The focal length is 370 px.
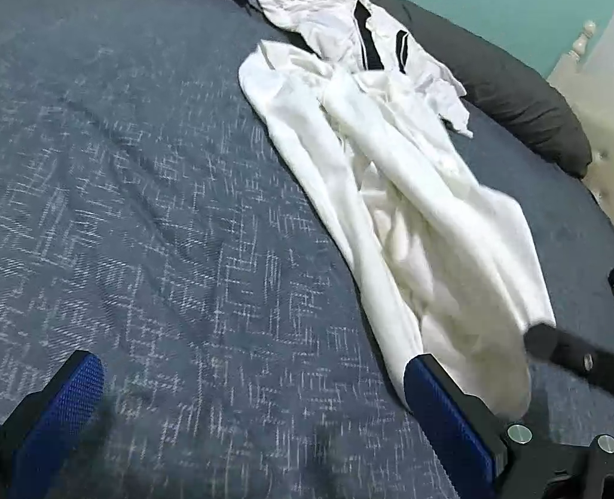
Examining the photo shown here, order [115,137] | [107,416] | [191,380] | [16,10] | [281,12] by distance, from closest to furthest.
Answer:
1. [107,416]
2. [191,380]
3. [115,137]
4. [16,10]
5. [281,12]

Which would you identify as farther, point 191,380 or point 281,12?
point 281,12

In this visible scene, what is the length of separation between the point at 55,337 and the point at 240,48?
1.437 ft

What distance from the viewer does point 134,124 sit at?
9.45 inches

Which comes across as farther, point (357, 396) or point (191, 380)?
point (357, 396)

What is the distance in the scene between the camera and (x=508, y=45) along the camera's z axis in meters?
1.04

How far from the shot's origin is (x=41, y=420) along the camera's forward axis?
64mm

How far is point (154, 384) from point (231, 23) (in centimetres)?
55.1

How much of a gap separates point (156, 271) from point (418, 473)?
18.8 centimetres

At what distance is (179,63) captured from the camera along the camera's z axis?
338mm

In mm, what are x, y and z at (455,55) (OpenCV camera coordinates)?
(378, -462, 756)

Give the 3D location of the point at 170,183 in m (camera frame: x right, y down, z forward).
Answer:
(-0.086, -0.042, 0.219)

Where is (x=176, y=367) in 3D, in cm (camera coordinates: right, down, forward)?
(-5.8, 5.4, 15.5)

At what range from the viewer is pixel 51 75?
0.23 metres

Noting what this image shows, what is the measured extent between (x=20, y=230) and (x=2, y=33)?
0.31 m

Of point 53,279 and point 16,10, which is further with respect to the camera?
point 16,10

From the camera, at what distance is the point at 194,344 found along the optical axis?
167mm

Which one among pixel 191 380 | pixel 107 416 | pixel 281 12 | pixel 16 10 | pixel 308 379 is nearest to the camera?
pixel 107 416

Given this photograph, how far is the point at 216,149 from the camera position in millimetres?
265

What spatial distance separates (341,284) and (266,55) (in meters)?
0.30

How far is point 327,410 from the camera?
181mm

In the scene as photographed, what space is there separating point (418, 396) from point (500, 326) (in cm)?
12.3

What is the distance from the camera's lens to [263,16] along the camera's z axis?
589 mm
